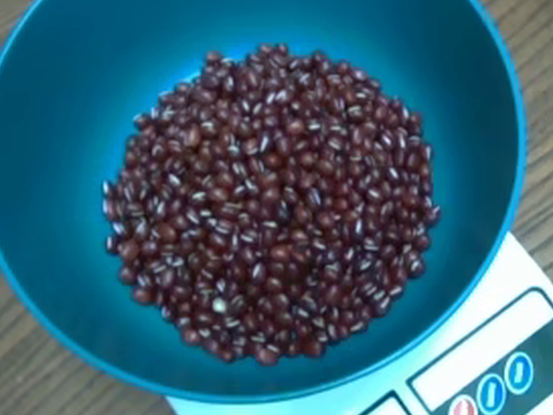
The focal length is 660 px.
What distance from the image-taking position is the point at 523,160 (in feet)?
0.628

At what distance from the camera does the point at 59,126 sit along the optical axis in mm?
247

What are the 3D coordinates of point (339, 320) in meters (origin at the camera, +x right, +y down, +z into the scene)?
(0.023, 0.041, 0.235)

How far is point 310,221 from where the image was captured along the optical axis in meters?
0.240

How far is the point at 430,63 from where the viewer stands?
0.246 meters

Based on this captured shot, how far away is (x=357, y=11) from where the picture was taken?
25.8cm

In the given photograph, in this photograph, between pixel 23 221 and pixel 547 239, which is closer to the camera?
pixel 23 221

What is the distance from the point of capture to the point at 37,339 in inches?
11.65

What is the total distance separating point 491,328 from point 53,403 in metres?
0.186

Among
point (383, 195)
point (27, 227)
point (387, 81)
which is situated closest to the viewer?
point (27, 227)

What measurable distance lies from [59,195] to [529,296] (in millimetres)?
185

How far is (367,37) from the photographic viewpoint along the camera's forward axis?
0.264 meters

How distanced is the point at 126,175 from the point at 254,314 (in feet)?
0.250

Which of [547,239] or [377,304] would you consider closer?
[377,304]

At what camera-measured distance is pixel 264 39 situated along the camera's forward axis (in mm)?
280

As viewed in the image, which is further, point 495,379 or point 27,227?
point 495,379

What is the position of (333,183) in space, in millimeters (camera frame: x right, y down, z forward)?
(22, -9, 244)

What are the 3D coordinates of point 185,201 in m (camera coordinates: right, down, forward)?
(-0.033, -0.002, 0.253)

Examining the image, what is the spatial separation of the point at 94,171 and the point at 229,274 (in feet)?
0.225

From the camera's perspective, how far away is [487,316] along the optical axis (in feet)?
0.843

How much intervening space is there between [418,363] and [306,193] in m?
0.081

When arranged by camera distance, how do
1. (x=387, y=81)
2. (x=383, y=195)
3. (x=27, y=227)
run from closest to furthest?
1. (x=27, y=227)
2. (x=383, y=195)
3. (x=387, y=81)

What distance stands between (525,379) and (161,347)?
0.465ft
